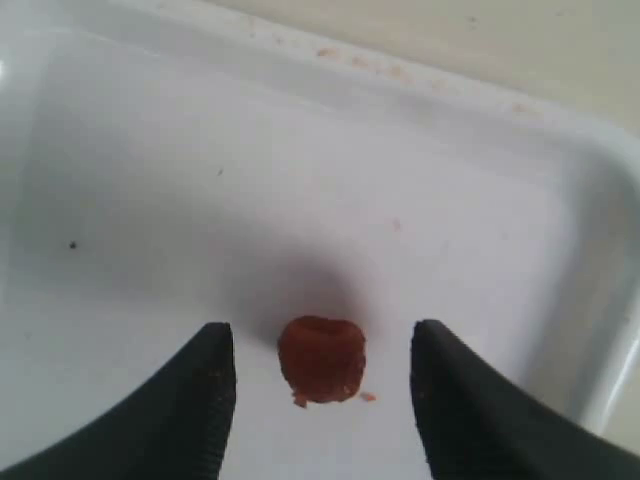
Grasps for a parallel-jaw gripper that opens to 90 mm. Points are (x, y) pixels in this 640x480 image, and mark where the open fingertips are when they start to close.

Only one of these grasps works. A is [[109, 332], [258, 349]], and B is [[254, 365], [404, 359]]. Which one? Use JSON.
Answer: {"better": "B", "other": "misses"}

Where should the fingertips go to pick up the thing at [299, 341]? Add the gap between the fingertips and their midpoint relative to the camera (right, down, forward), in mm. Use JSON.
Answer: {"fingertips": [[323, 282], [327, 423]], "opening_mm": 41, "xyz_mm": [2, 38, 140]}

